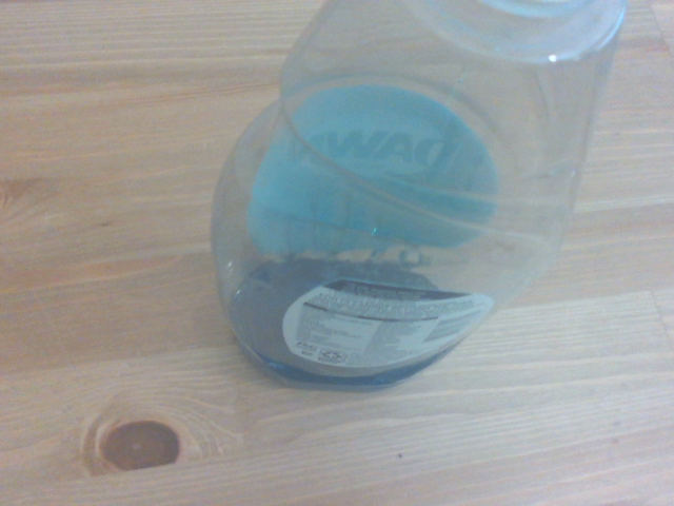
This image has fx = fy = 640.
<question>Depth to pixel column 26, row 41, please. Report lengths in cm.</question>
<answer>Depth: 33.1 cm.</answer>
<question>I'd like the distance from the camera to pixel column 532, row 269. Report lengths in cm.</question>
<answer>Its depth is about 32.1 cm.</answer>
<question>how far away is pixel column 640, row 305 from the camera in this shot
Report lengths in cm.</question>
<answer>Approximately 32.2 cm.</answer>
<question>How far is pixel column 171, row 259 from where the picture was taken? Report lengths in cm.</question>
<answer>Maybe 29.8 cm.</answer>
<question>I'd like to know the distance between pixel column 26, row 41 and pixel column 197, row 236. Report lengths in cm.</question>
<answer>It comes to 14.0 cm.</answer>
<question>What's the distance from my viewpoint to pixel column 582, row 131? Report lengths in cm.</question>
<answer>35.7 cm or so.</answer>
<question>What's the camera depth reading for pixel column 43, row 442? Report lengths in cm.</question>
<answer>The camera is 26.2 cm from pixel column 43, row 442.</answer>
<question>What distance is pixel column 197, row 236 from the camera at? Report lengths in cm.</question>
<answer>Maybe 30.4 cm.</answer>
